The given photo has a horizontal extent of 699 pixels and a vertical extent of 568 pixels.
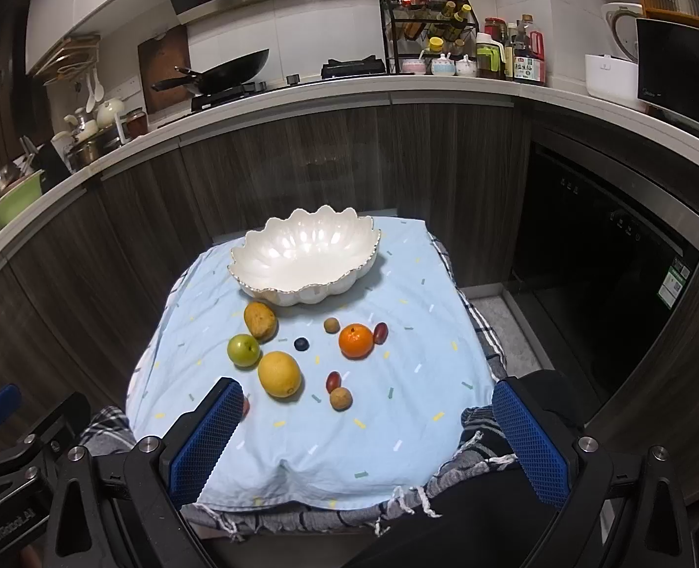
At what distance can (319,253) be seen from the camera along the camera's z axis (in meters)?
0.615

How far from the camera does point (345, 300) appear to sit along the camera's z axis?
0.500 metres

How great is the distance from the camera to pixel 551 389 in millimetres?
281

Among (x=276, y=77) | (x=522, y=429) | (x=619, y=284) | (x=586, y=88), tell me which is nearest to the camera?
(x=522, y=429)

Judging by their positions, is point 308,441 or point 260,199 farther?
point 260,199

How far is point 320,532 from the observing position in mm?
285

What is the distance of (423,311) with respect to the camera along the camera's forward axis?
1.469 ft

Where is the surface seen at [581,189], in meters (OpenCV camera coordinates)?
(0.520, -0.221, 0.514)

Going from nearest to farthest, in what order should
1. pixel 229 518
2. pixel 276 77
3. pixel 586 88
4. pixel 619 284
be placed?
1. pixel 229 518
2. pixel 619 284
3. pixel 586 88
4. pixel 276 77

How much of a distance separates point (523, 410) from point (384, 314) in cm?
37.9

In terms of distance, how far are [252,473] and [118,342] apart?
2.776ft

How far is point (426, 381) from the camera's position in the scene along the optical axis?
1.160 feet

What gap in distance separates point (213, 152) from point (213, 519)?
31.82 inches

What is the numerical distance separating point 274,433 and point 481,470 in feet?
0.766

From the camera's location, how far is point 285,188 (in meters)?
0.799

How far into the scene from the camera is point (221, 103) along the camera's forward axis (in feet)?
2.445

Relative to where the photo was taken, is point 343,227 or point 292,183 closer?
point 343,227

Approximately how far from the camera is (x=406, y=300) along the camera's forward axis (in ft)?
1.551

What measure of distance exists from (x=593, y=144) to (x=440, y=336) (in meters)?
0.534

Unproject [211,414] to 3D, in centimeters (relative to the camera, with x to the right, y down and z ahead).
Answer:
(-4.5, 4.1, 8.3)

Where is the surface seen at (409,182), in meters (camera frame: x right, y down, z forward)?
(0.163, -0.284, 0.801)

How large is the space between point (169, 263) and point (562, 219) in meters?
1.198
